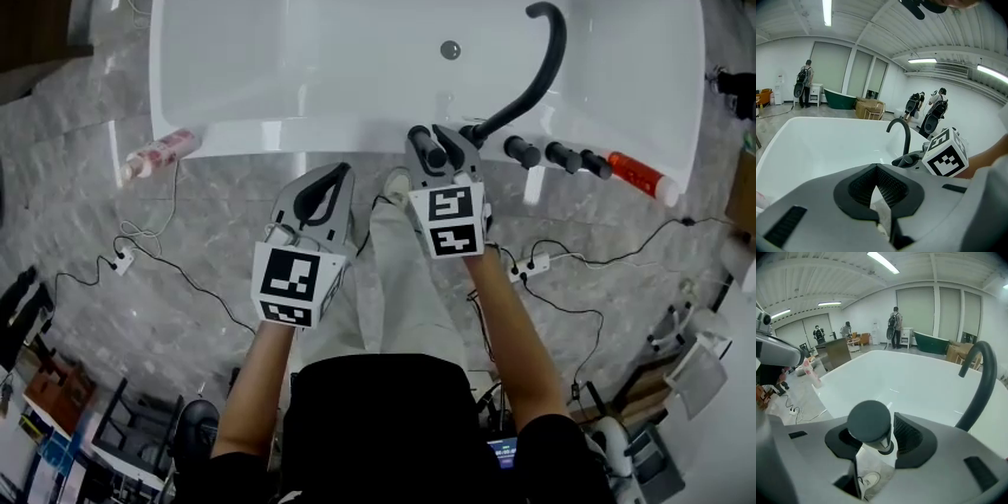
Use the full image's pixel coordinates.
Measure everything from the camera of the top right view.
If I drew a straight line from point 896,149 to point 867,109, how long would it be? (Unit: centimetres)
144.1 centimetres
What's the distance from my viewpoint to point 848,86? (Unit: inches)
110.0 inches
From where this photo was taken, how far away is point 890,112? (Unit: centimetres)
462.5 centimetres
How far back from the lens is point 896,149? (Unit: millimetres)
1182 millimetres
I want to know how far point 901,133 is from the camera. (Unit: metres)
1.213 metres
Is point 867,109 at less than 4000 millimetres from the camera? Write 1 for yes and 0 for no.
1
